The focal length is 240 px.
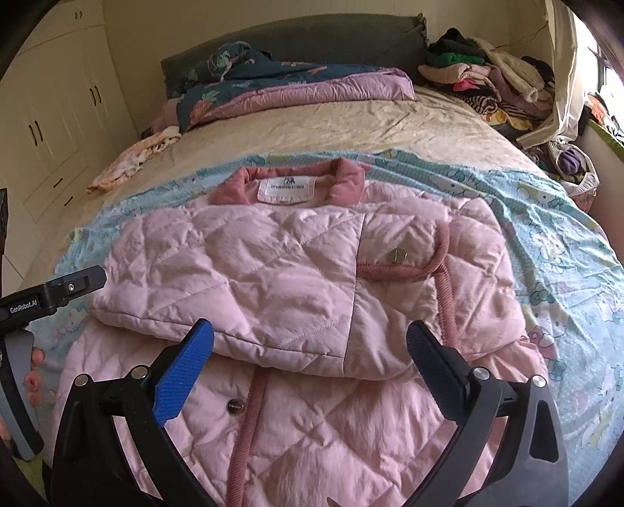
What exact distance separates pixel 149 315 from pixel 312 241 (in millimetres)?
158

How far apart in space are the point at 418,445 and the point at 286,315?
5.45 inches

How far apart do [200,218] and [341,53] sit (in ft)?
5.733

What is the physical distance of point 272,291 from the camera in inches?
7.00

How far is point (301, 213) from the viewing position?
22.7 centimetres

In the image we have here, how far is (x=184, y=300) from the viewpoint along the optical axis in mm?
174

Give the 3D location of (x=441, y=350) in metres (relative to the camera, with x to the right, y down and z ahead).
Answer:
(0.051, 0.037, 0.078)

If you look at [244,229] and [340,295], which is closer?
[340,295]

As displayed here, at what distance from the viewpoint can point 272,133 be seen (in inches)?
26.34

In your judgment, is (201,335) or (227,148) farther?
(227,148)

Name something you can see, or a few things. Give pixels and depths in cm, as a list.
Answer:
- small cloth (133, 160): 78.2 cm
- beige bedspread (351, 129): 61.2 cm
- folded quilt (312, 94): 89.5 cm

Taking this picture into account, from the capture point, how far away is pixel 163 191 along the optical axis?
19.36 inches

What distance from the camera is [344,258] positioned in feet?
0.640

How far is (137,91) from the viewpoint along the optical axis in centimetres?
152.8

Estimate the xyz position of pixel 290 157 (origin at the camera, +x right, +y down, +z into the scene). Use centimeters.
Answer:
(-4.0, -19.8, 45.6)

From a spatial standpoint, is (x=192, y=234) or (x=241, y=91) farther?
(x=241, y=91)

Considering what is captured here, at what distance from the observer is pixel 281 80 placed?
928 mm

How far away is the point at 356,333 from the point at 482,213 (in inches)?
8.35
